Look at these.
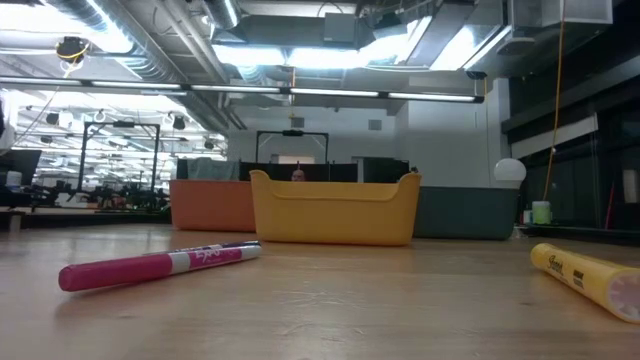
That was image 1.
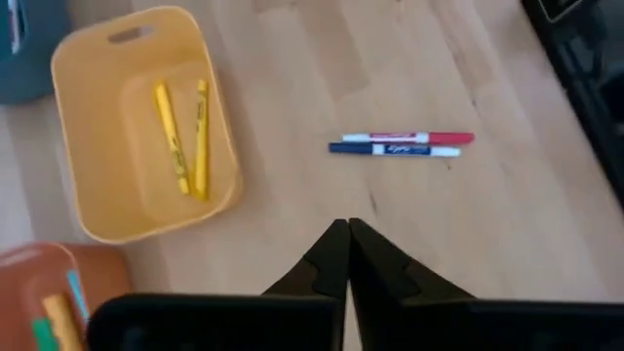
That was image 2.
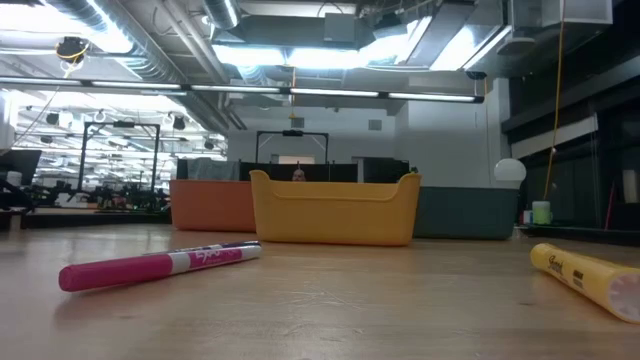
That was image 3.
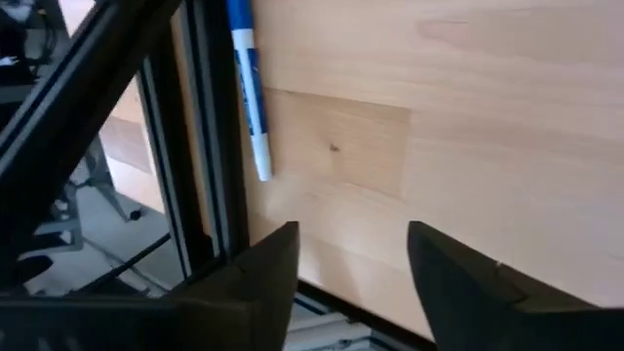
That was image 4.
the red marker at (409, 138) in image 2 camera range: 33 centimetres
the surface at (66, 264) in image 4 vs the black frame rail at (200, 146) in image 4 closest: The black frame rail at (200, 146) in image 4
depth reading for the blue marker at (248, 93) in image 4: 18 centimetres
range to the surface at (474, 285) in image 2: 32 centimetres
